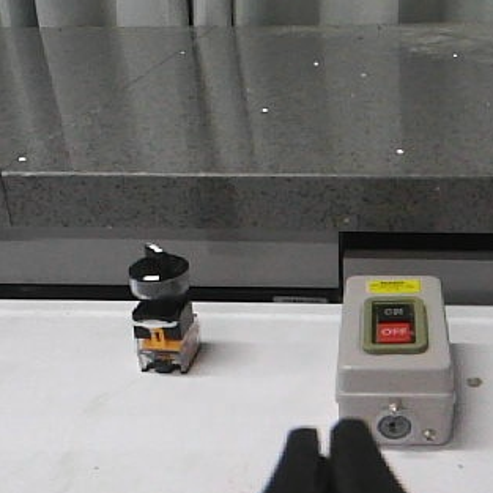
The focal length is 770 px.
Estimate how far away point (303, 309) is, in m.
0.53
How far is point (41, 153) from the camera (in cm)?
54.8
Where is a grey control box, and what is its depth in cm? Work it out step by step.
Pixel: (394, 359)
Opposite edges: (337, 360), (451, 360)
Span in the image = 451 - 337 = 114 px
Actual span: about 5.5 cm
Depth = focal length * actual span / span in the image = 770 * 5.5 / 114 = 37.1 cm
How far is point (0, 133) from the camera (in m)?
0.60
